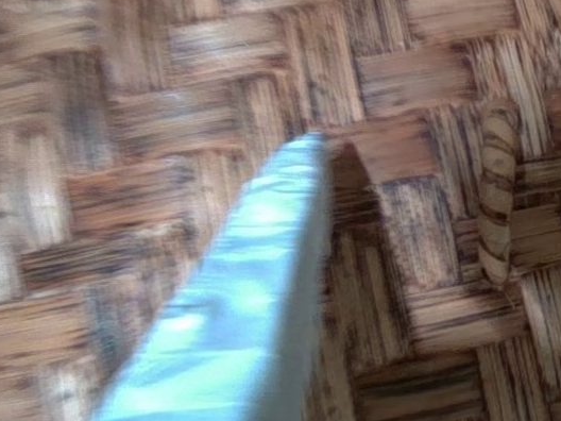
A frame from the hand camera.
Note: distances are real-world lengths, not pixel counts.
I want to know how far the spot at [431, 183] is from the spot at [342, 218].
21 mm.

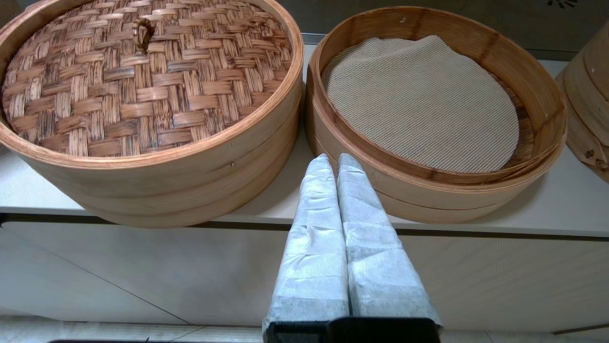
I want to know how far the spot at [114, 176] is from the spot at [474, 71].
413 mm.

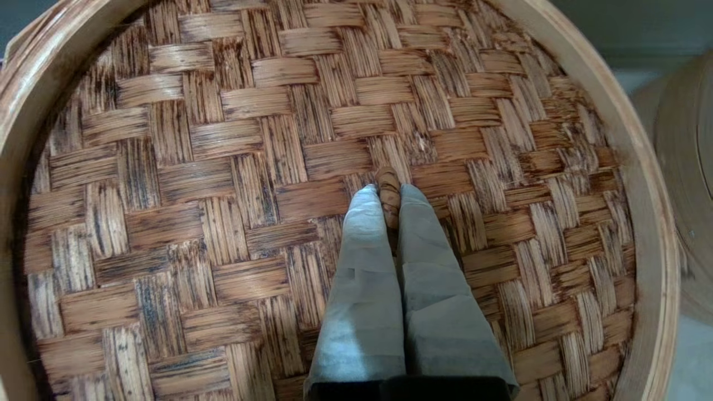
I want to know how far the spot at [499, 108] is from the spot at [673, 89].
230 mm.

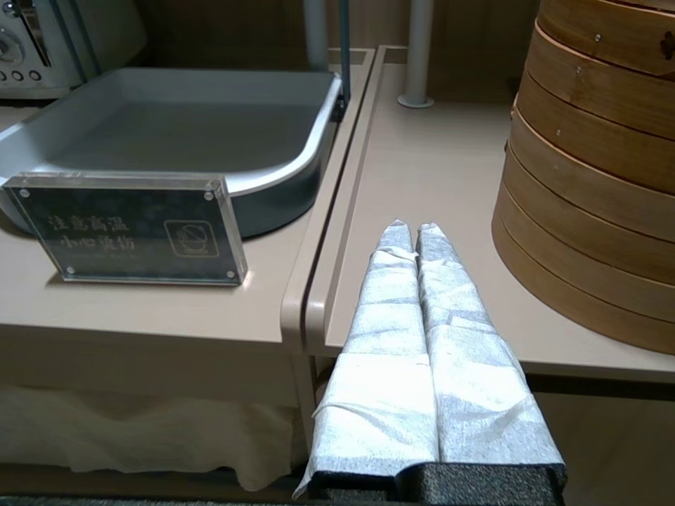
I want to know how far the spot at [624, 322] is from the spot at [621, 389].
60 mm.

